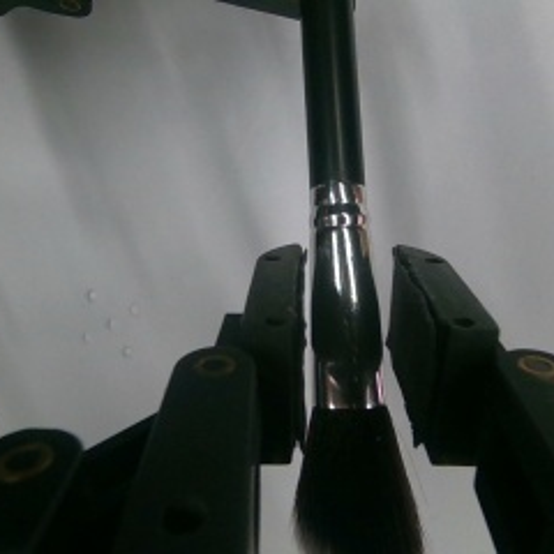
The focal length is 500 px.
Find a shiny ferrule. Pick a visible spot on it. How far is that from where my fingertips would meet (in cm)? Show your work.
Where the fingertips would meet: pixel (348, 305), depth ≈ 11.2 cm
Shiny ferrule: pixel (345, 312), depth ≈ 9.1 cm
Forward = object depth − fingertip depth = 9.1 − 11.2 = -2.1 cm
Right of the fingertips ≈ -0.2 cm
Down from the fingertips ≈ 0.0 cm
Total distance = √(forward² + right² + down²) = √((-2.1)² + (-0.2)² + 0.0²) = 2.1 cm
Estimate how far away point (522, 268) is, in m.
0.17
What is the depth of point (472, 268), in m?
0.17
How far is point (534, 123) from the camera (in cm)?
16.2
